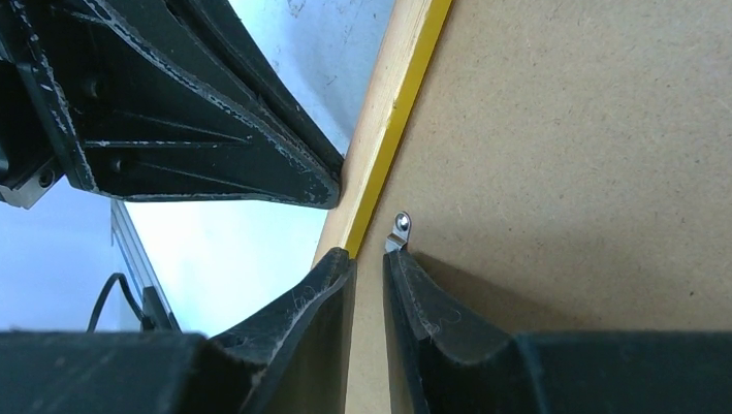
Now determine: the surface at (517, 172) or the surface at (701, 152), which is farther from the camera? Reply in plain English.
Answer: Looking at the surface at (517, 172) and the surface at (701, 152), the one further back is the surface at (517, 172).
Give me the range from the camera to the surface at (418, 341). Reply in plain English.
Answer: The surface at (418, 341) has a depth from the camera of 7.7 cm.
The surface at (395, 94) vs the surface at (278, 58): is the first one farther from the camera? True or false?
Answer: False
Checking: how far is the surface at (240, 228) from my camera right now? Reply in plain English.
Answer: Relative to the camera, the surface at (240, 228) sits at a depth of 28.9 cm.
Measure the surface at (418, 341) to the surface at (240, 228), straight line. Reply in plain English.
Answer: Measured in 3D, the distance from the surface at (418, 341) to the surface at (240, 228) is 23.0 cm.
